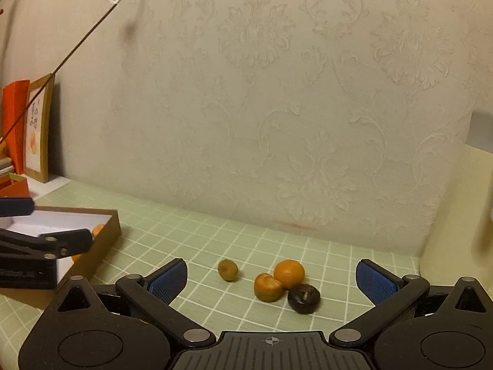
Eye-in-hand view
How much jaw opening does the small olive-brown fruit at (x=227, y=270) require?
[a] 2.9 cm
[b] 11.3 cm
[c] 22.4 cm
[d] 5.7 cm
[a]
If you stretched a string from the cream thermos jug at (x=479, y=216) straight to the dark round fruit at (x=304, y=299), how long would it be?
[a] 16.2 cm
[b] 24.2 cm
[b]
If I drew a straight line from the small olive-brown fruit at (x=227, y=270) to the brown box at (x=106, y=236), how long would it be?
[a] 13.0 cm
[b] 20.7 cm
[b]
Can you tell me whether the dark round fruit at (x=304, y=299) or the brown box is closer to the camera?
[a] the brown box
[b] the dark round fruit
[b]
